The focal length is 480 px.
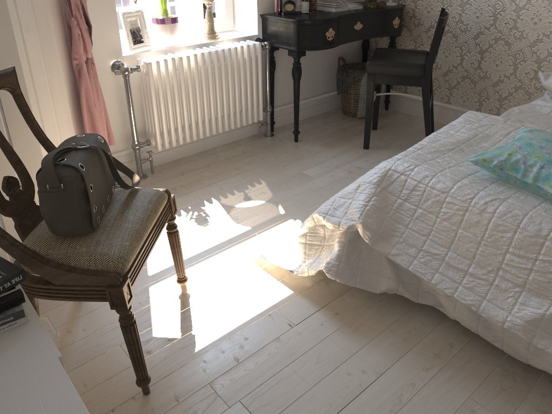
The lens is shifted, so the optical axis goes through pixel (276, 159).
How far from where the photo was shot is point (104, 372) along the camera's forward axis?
1524mm

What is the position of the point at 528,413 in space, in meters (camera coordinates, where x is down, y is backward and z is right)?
(0.74, -1.38, 0.73)

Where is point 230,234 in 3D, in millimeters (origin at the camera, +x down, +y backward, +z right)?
(356, -2239, -214)

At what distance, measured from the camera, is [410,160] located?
5.83ft

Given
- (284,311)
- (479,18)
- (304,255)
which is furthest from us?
(479,18)

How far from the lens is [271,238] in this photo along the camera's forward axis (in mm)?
2205

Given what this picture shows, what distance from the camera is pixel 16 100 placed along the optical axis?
1.54 meters

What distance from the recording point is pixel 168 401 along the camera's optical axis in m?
1.43

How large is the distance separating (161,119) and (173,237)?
3.67ft

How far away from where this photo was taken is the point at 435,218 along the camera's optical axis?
161cm

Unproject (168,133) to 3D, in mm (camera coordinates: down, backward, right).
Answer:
(-148, -2800, -633)

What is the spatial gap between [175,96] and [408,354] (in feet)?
5.97

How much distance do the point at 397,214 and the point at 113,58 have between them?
5.70 feet

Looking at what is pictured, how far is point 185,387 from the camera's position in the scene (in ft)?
4.82

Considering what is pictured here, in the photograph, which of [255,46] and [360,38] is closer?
[255,46]

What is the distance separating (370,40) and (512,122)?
6.67ft

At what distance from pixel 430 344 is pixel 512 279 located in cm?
38

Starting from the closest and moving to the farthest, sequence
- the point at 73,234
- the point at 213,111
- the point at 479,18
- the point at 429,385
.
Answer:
the point at 73,234, the point at 429,385, the point at 213,111, the point at 479,18

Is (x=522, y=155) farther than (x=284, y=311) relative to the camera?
No

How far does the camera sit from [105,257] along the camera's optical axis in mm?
1294

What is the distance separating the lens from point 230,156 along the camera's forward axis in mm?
3068

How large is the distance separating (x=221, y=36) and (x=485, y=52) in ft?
5.78

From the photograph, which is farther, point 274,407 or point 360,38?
point 360,38
